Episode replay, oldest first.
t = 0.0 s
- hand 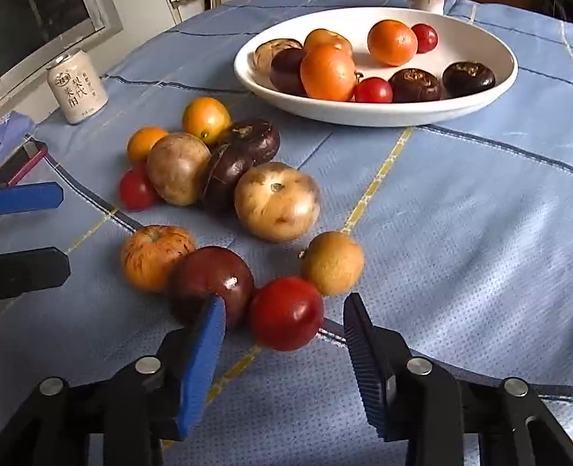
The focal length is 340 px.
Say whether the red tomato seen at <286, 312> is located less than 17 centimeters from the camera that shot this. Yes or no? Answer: Yes.
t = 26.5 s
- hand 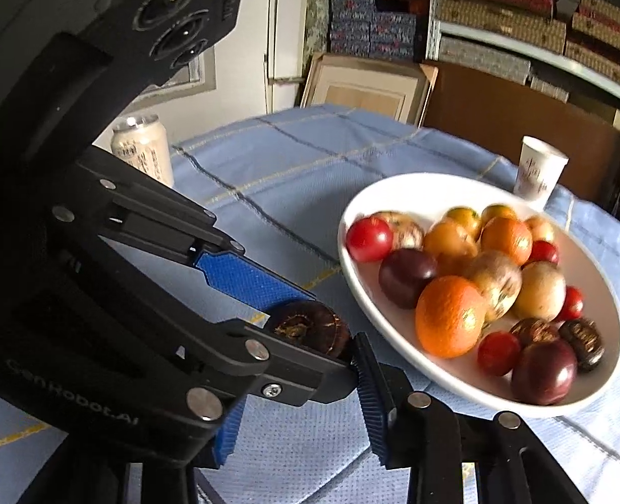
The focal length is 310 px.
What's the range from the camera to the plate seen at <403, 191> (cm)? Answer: Looks like 28 centimeters.
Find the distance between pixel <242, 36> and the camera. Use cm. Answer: 113 centimeters from the camera.
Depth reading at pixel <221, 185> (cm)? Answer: Maybe 34 centimeters.
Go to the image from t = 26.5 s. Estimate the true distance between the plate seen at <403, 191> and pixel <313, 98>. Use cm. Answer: Somewhere around 135 centimeters.
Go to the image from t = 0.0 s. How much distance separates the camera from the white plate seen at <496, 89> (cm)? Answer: Estimated at 18 centimeters.
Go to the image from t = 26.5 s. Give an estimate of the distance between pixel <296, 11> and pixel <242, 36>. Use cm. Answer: It's about 33 centimeters.
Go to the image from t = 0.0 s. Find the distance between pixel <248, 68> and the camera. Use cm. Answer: Approximately 27 centimeters.
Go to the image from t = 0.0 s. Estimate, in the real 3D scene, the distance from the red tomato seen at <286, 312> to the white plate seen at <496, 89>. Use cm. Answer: Around 19 centimeters.
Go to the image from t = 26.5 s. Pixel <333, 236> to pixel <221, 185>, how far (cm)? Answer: Straight line: 15 centimeters.
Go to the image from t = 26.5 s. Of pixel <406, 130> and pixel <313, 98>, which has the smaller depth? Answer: Pretty sure it's pixel <406, 130>.
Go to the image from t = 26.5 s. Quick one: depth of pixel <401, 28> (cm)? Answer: It's roughly 111 centimeters from the lens.
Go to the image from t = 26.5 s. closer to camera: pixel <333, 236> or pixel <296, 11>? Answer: Pixel <333, 236> is in front.
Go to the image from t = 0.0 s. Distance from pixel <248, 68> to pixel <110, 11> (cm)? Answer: That's roughly 133 centimeters.
